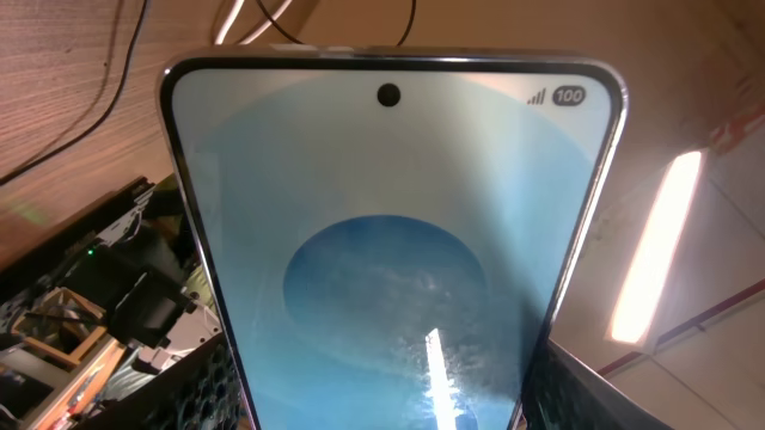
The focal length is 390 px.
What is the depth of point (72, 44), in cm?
26.1
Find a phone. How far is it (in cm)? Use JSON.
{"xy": [391, 171], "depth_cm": 6.4}
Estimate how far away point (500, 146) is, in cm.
6.2
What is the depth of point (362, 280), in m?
0.07
